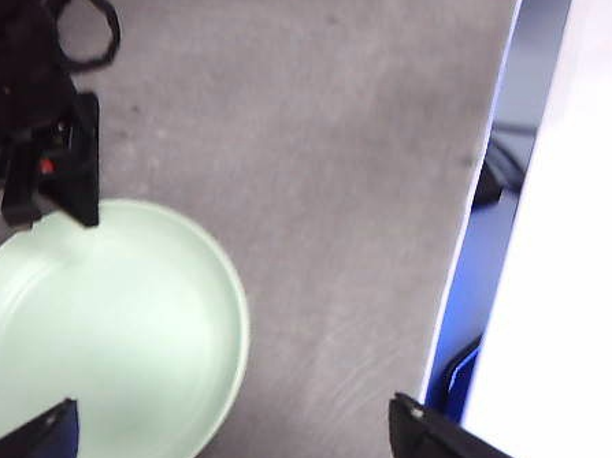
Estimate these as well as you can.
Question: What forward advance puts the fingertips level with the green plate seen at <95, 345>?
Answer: 0.256 metres

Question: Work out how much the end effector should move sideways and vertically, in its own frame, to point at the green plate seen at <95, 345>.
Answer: left 0.092 metres, down 0.104 metres

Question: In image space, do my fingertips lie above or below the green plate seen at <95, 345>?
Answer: below

